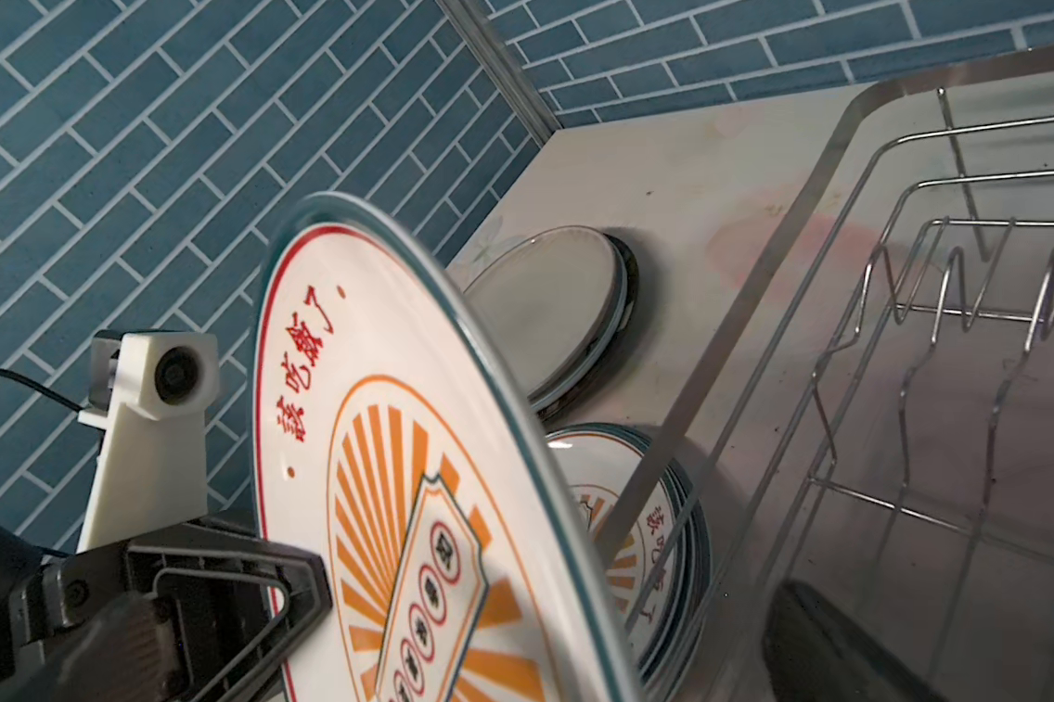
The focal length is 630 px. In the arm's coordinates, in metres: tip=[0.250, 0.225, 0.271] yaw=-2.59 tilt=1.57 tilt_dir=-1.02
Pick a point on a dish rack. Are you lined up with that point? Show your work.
Dish rack: pixel (1016, 446)
Where the gripper would land if lowered vertically: (505, 672)
Error right in the picture ≈ 0.141 m
Error up in the picture ≈ 0.160 m
Picture right, in the arm's axes = (cos(yaw), sin(yaw)) = (cos(-2.59), sin(-2.59)) = (-0.852, -0.524)
Picture up, in the arm's axes = (-sin(yaw), cos(yaw)) = (0.524, -0.852)
Move = error right * picture right + error up * picture up = 0.141 * (-0.852, -0.524) + 0.160 * (0.524, -0.852) = (-0.036, -0.210) m
New position = tip + move = (0.250, 0.225) + (-0.036, -0.210) = (0.214, 0.015) m
Distance to move = sqrt((-0.036)^2 + (-0.210)^2) = 0.213 m
Lined up (within 0.02 m)? 0.213 >= 0.02, so no
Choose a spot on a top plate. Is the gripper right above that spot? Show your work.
Top plate: pixel (459, 682)
Where the gripper would land if lowered vertically: (505, 672)
Error right in the picture ≈ -0.018 m
Error up in the picture ≈ 0.010 m
Picture right, in the arm's axes = (cos(yaw), sin(yaw)) = (cos(-2.59), sin(-2.59)) = (-0.852, -0.524)
Picture up, in the arm's axes = (-sin(yaw), cos(yaw)) = (0.524, -0.852)
Move = error right * picture right + error up * picture up = -0.018 * (-0.852, -0.524) + 0.010 * (0.524, -0.852) = (0.021, 0.001) m
New position = tip + move = (0.250, 0.225) + (0.021, 0.001) = (0.271, 0.226) m
Distance to move = sqrt(0.021^2 + 0.001^2) = 0.021 m
Lined up (within 0.02 m)? 0.021 >= 0.02, so no
